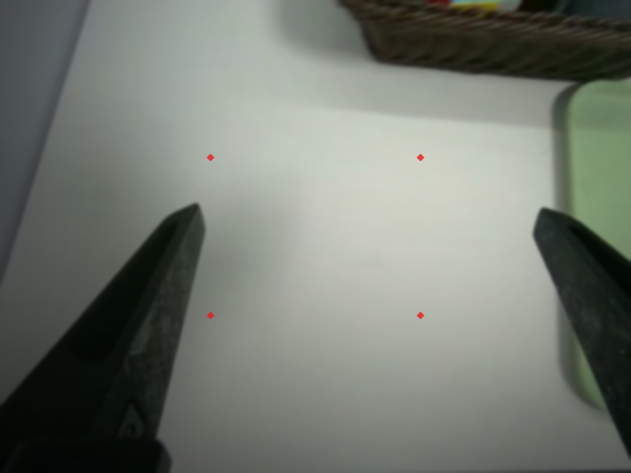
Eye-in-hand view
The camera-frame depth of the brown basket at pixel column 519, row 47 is 32.2 centimetres.
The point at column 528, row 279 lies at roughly 33.2 centimetres from the camera.
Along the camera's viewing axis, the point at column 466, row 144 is 36.6 centimetres out.
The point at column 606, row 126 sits 36.3 centimetres from the camera.
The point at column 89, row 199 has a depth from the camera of 36.7 centimetres.
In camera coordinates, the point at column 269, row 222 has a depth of 35.4 centimetres.
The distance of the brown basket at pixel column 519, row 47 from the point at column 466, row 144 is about 8.1 centimetres.
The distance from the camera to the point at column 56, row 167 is 37.5 centimetres.
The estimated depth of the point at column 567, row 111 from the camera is 36.2 centimetres.
